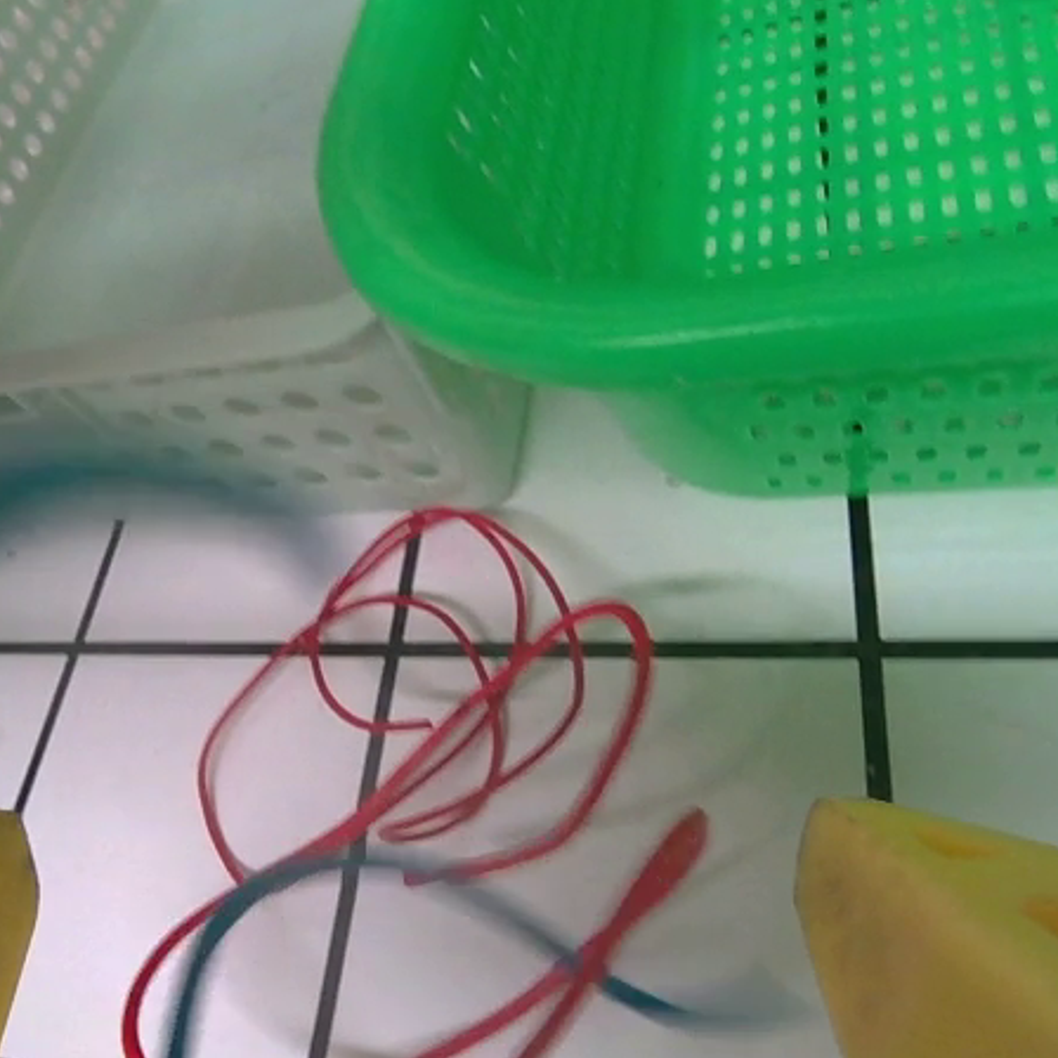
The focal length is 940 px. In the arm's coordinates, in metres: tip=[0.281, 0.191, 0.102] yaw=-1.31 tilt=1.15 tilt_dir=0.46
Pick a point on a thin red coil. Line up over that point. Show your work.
Thin red coil: pixel (475, 714)
Where the gripper would land: (634, 998)
Gap right in the picture ~ -0.024 m
Gap up in the picture ~ 0.056 m
Picture right, in the arm's axes = (cos(yaw), sin(yaw)) = (cos(-1.31), sin(-1.31)) = (0.258, -0.966)
Picture up, in the arm's axes = (-sin(yaw), cos(yaw)) = (0.966, 0.258)
Move = gap right * picture right + gap up * picture up = -0.024 * (0.258, -0.966) + 0.056 * (0.966, 0.258) = (0.048, 0.038) m
Target = tip + move = (0.281, 0.191) + (0.048, 0.038) = (0.329, 0.229) m
Length of the move = sqrt(0.048**2 + 0.038**2) = 0.061 m
Already lined up (within 0.02 m)? 0.061 >= 0.02, so no
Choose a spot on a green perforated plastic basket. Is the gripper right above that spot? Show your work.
Green perforated plastic basket: pixel (801, 194)
Where the gripper would land: (634, 998)
Gap right in the picture ~ 0.073 m
Gap up in the picture ~ 0.174 m
Picture right, in the arm's axes = (cos(yaw), sin(yaw)) = (cos(-1.31), sin(-1.31)) = (0.258, -0.966)
Picture up, in the arm's axes = (-sin(yaw), cos(yaw)) = (0.966, 0.258)
Move = gap right * picture right + gap up * picture up = 0.073 * (0.258, -0.966) + 0.174 * (0.966, 0.258) = (0.187, -0.026) m
Target = tip + move = (0.281, 0.191) + (0.187, -0.026) = (0.468, 0.165) m
Length of the move = sqrt(0.187**2 + (-0.026)**2) = 0.189 m
Lined up (within 0.02 m)? 0.189 >= 0.02, so no
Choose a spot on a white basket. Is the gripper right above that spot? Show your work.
White basket: pixel (20, 187)
Where the gripper would land: (634, 998)
Gap right in the picture ~ -0.199 m
Gap up in the picture ~ 0.313 m
Picture right, in the arm's axes = (cos(yaw), sin(yaw)) = (cos(-1.31), sin(-1.31)) = (0.258, -0.966)
Picture up, in the arm's axes = (-sin(yaw), cos(yaw)) = (0.966, 0.258)
Move = gap right * picture right + gap up * picture up = -0.199 * (0.258, -0.966) + 0.313 * (0.966, 0.258) = (0.251, 0.273) m
Target = tip + move = (0.281, 0.191) + (0.251, 0.273) = (0.532, 0.464) m
Length of the move = sqrt(0.251**2 + 0.273**2) = 0.371 m
Lined up (within 0.02 m)? 0.371 >= 0.02, so no
